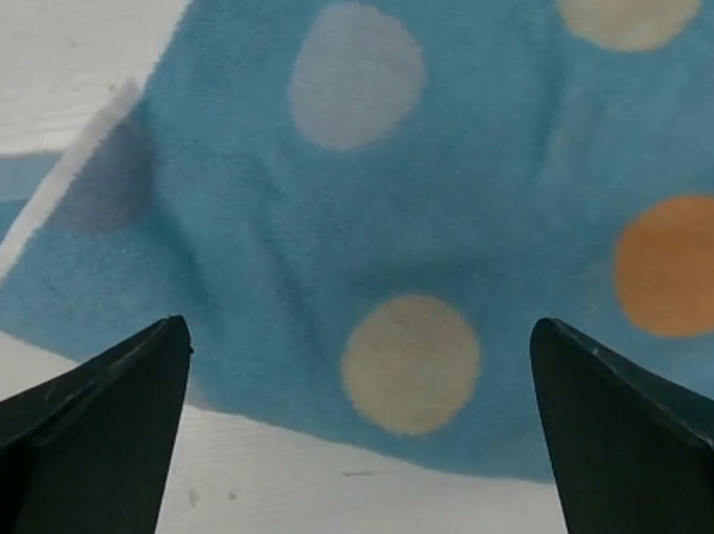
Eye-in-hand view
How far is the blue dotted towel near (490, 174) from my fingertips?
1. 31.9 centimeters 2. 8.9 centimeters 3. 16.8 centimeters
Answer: 2.
